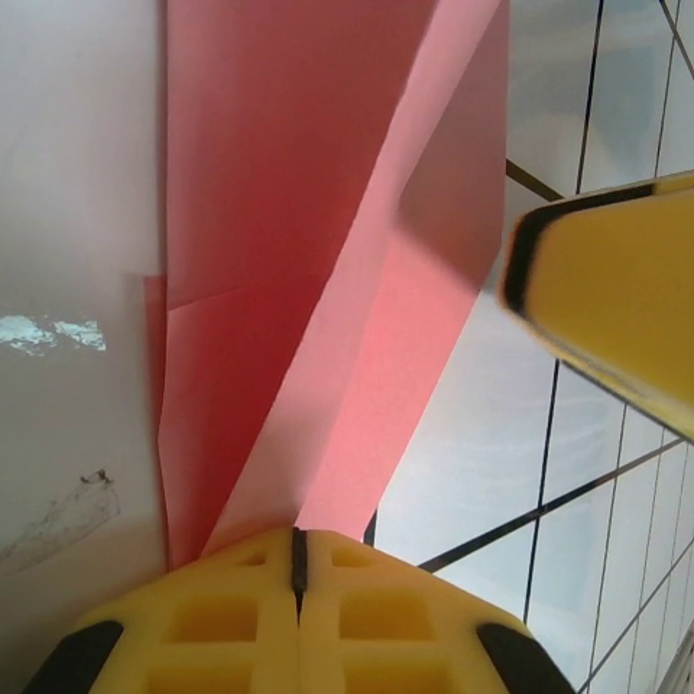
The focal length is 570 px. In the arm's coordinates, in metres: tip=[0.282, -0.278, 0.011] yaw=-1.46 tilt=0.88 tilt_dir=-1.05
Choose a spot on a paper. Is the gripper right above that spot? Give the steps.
Paper: pixel (308, 217)
Spot straight below the gripper: (278, 549)
Gap right in the image ≈ -0.001 m
Gap up in the image ≈ 0.054 m
Image right, in the arm's axes = (cos(yaw), sin(yaw)) = (cos(-1.46), sin(-1.46)) = (0.111, -0.994)
Image up, in the arm's axes = (-sin(yaw), cos(yaw)) = (0.994, 0.111)
Move = gap right × image right + gap up × image up = -0.001 × (0.111, -0.994) + 0.054 × (0.994, 0.111) = (0.054, 0.007) m
Goal = tip + move = (0.282, -0.278) + (0.054, 0.007) = (0.336, -0.271) m
Length of the move = √(0.054² + 0.007²) = 0.054 m
Lined up (within 0.02 m)? 0.054 ≥ 0.02, so no
